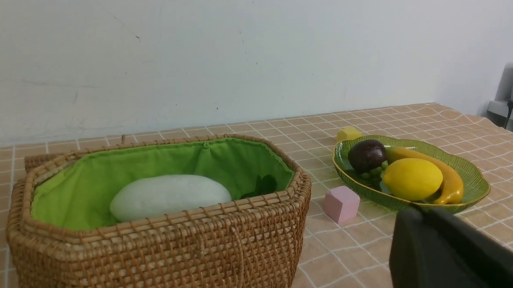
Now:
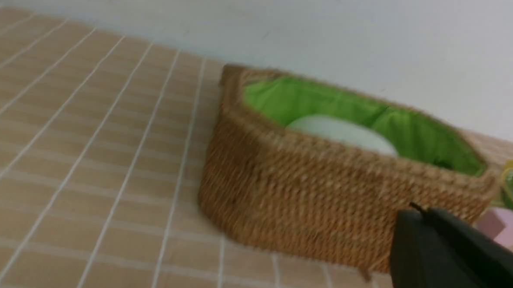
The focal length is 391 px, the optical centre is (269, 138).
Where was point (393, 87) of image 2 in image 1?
[224, 102]
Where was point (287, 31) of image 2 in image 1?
[95, 87]
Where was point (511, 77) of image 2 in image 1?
[317, 58]
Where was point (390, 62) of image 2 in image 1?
[211, 82]
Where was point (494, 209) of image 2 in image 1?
[331, 191]
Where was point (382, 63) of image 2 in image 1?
[204, 84]
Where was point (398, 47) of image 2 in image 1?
[212, 65]
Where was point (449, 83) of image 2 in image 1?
[270, 81]
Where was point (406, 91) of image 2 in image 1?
[237, 101]
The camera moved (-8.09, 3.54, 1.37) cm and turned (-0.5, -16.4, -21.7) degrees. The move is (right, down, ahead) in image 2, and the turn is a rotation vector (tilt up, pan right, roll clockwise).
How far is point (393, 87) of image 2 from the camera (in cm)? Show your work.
In image 1: (224, 102)
Lens distortion: small
Without the rotation = (224, 102) rotated by (0.5, 16.4, 21.7) degrees = (352, 105)
Shift in x = 352 - 393 = -41 px
Pixels from centre = 352 - 269 = 83 px
Depth = (focal length * move right - pixels from centre * move ahead) / shift = (391 * (-8.09) - 83 * 1.37) / (-41) = (-3163.19 - 113.71) / (-41) = -3276.9 / (-41) = 79.9 cm
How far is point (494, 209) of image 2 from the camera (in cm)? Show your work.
In image 1: (331, 191)
Lens distortion: small
Without the rotation = (331, 191) rotated by (0.5, 16.4, 21.7) degrees = (425, 235)
Shift in x = 425 - 494 = -69 px
Pixels from centre = 425 - 269 = 156 px
Depth = (focal length * move right - pixels from centre * move ahead) / shift = (391 * (-8.09) - 156 * 1.37) / (-69) = (-3163.19 - 213.72) / (-69) = -3376.91 / (-69) = 48.9 cm
